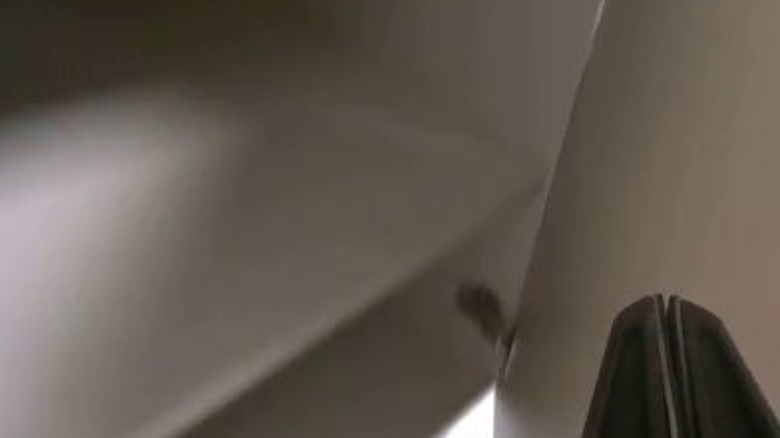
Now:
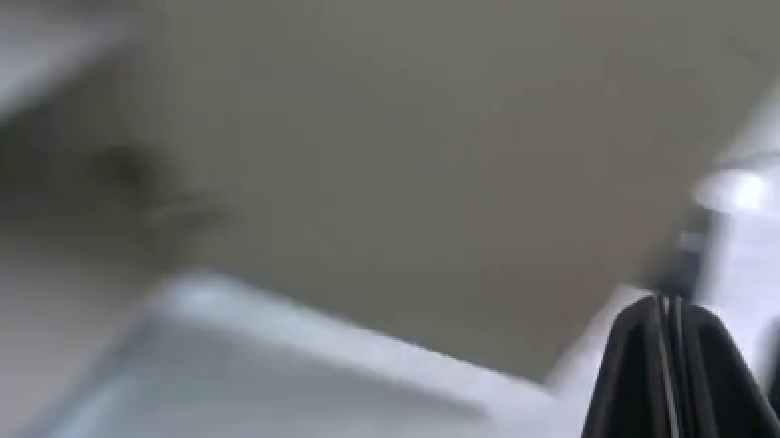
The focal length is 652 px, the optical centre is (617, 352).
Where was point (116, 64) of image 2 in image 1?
[519, 220]
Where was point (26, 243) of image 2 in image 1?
[379, 361]
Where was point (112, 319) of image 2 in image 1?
[431, 434]
